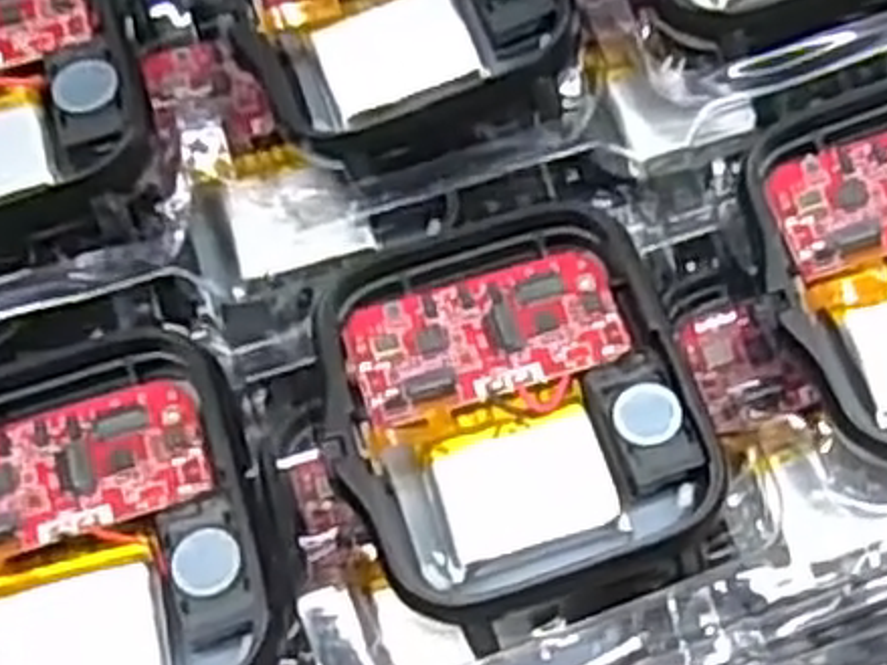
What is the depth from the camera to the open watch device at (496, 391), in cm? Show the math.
Opposite edges: (431, 237), (584, 607)
Real size across the view ≈ 4.3 cm
Size in the image = √((584 - 431)² + (607 - 237)²) = 400 px
Focal length ≈ 1270 px
Depth = focal length × real size / size in the image = 1270 × 4.3 / 400 = 13.7 cm
